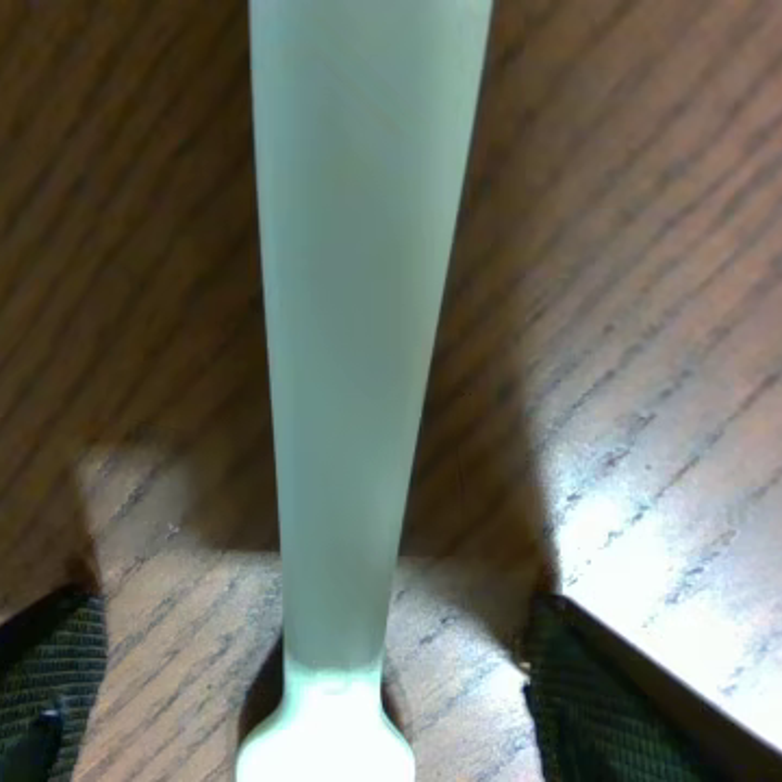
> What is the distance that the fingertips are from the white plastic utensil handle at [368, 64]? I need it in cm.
7.2
